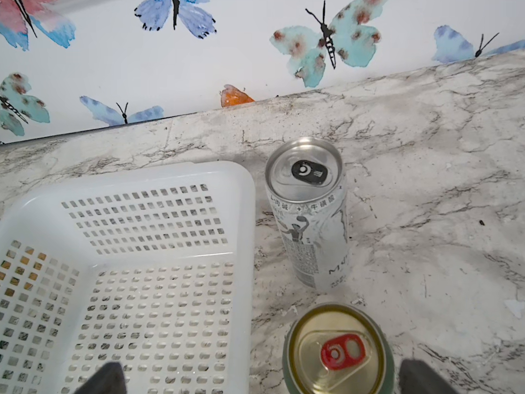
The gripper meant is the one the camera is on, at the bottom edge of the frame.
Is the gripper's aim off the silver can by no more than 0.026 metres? no
